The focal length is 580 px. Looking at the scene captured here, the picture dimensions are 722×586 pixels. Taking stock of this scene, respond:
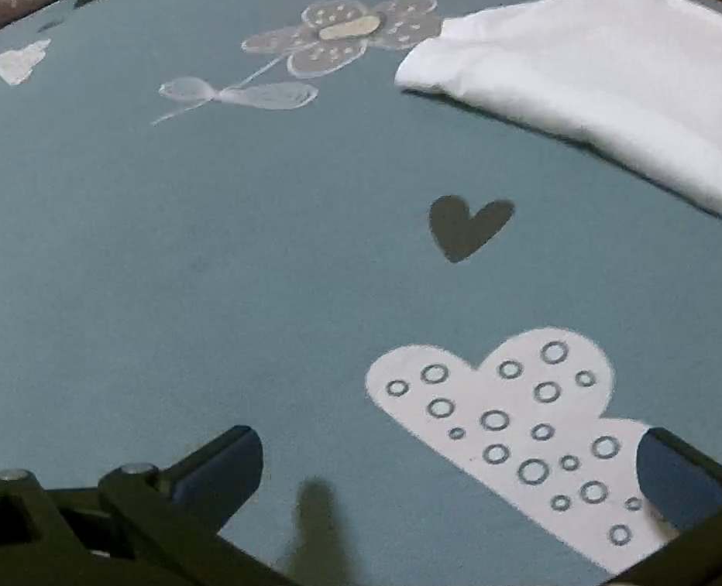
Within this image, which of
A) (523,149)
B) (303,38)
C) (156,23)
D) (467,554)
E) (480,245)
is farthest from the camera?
(156,23)

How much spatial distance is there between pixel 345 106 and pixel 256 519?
0.717 feet

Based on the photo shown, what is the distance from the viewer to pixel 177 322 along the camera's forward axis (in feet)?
0.69

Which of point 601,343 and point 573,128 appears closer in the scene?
point 601,343

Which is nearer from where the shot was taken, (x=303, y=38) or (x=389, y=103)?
(x=389, y=103)

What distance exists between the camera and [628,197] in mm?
230

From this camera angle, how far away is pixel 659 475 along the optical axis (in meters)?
0.11

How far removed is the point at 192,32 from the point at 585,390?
0.40m

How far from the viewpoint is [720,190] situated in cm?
21.0

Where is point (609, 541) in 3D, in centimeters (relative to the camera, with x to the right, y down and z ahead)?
(6.9, 7.3, 14.2)

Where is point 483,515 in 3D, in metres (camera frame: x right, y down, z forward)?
(0.034, 0.065, 0.154)

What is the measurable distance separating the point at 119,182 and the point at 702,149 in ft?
0.94

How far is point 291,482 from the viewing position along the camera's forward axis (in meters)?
0.17

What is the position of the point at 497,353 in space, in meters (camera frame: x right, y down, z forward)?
(0.046, 0.021, 0.189)

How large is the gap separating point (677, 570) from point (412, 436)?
4.75 inches

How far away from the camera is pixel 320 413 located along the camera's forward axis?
0.596ft

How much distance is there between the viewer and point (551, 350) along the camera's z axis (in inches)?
7.37

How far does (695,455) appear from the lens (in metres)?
0.10

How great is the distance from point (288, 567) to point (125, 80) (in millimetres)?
349

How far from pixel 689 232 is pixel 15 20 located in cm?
80.9

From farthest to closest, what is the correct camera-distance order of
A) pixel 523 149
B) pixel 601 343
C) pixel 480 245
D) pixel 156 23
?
pixel 156 23, pixel 523 149, pixel 480 245, pixel 601 343

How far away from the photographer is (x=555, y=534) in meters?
0.15

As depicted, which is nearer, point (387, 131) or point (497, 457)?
point (497, 457)
